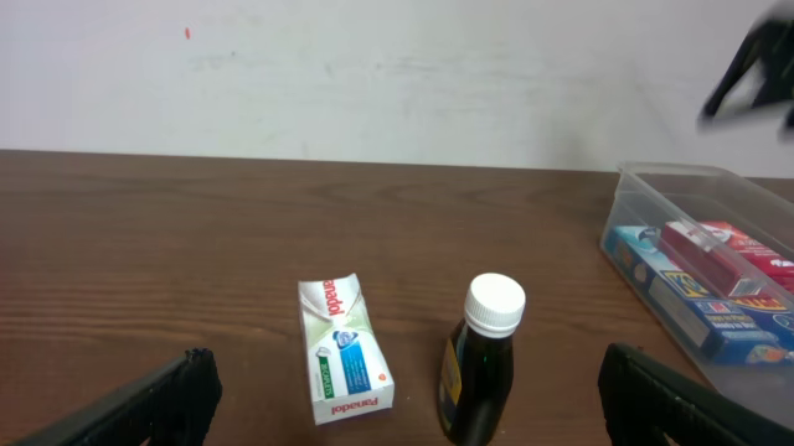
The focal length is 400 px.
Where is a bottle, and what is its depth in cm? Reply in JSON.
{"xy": [475, 383], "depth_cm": 22.1}
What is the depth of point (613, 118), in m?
0.605
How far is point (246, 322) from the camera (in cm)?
32.5
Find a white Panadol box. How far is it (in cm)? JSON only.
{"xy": [351, 384], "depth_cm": 24.7}
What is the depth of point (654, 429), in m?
0.077
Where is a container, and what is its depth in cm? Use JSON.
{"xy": [685, 196], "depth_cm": 43.1}
